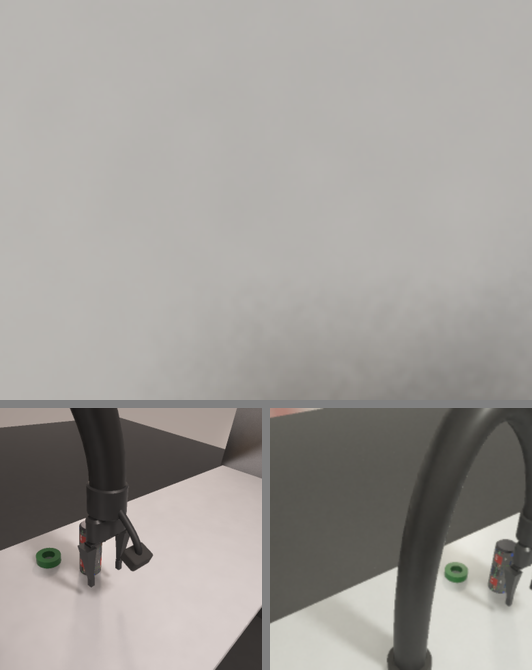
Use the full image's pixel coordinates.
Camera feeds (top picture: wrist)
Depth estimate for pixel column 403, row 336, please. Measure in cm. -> 15.8 cm.
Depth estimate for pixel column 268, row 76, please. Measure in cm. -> 14.5 cm.
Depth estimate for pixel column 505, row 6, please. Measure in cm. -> 13.8 cm.
